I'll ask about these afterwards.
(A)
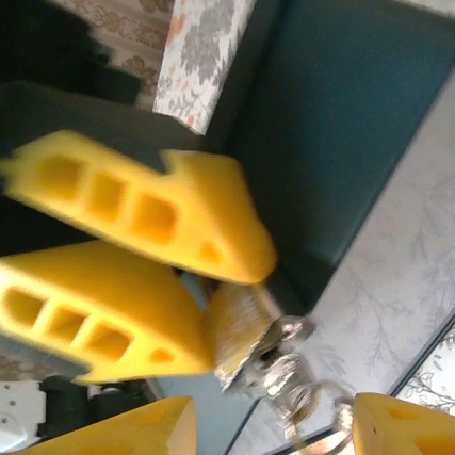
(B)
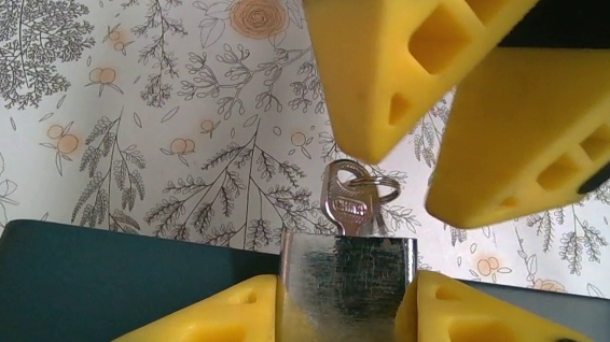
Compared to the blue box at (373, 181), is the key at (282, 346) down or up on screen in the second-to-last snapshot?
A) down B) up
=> A) down
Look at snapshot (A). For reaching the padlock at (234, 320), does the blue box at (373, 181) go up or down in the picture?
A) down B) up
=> A) down
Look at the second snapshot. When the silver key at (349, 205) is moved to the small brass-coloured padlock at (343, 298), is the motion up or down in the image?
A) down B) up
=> A) down
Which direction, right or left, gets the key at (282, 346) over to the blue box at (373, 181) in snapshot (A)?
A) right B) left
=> A) right
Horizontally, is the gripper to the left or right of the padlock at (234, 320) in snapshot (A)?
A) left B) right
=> B) right
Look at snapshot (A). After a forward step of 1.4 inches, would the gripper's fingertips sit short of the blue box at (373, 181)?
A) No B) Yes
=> A) No
